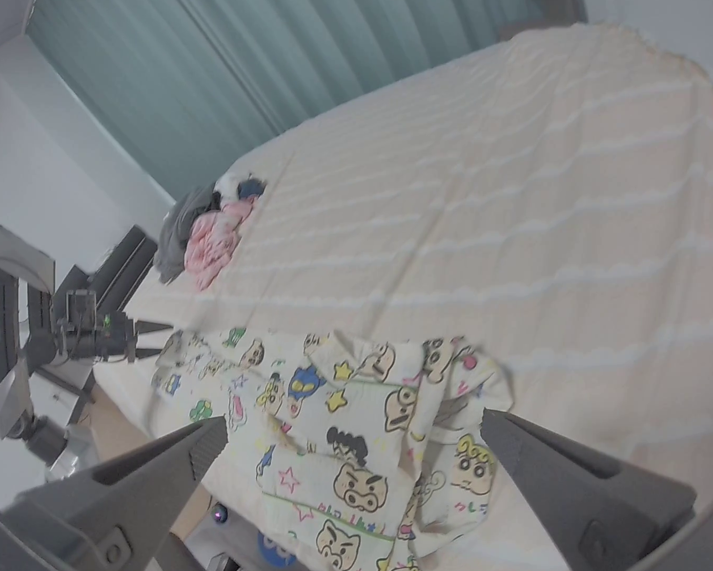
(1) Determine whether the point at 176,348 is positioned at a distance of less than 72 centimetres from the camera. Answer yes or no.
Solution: yes
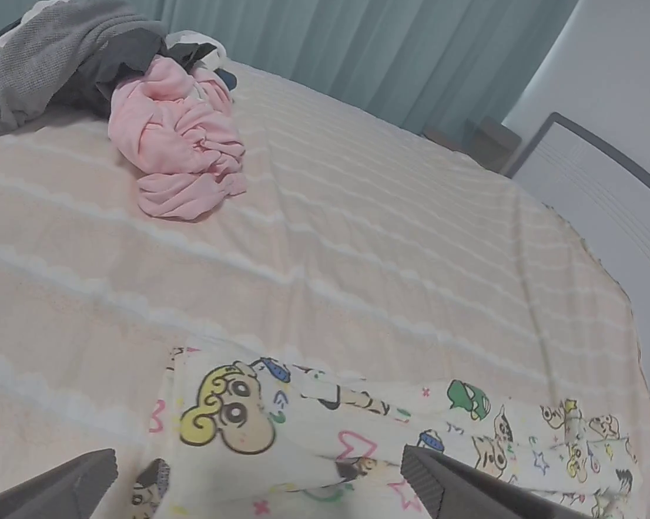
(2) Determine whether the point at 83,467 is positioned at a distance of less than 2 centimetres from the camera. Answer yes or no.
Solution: no
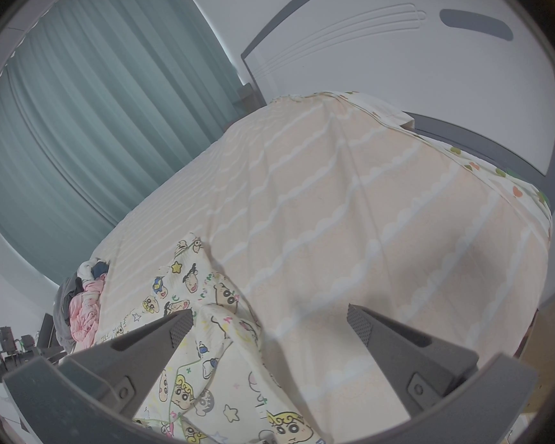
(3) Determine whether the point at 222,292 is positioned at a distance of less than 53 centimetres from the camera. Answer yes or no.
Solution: yes
